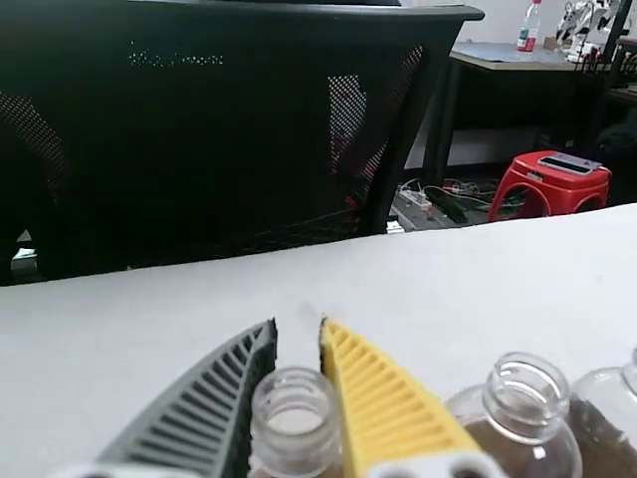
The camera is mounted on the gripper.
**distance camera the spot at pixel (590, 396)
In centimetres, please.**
13.9

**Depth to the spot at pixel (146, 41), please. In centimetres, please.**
34.4

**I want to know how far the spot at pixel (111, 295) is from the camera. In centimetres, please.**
31.8

